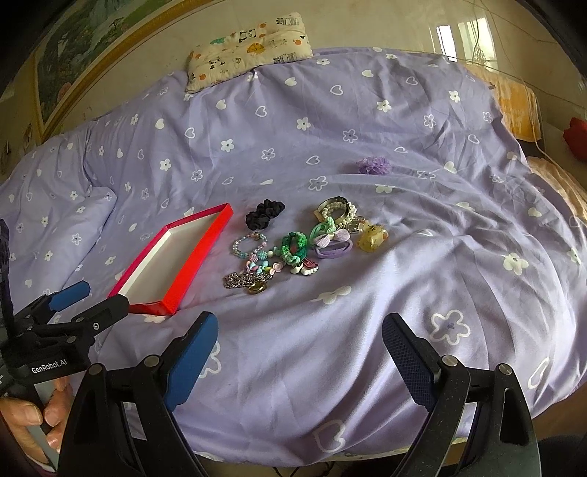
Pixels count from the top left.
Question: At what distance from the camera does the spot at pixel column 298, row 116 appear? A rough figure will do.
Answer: about 59 cm

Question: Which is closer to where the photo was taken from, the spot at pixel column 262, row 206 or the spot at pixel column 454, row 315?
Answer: the spot at pixel column 454, row 315

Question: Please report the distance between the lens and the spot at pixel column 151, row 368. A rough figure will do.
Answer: about 6 cm

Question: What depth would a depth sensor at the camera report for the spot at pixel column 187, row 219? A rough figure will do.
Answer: about 50 cm

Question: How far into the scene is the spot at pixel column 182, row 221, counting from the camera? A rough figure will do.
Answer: about 51 cm

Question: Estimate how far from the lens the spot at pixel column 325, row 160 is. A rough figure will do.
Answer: about 55 cm

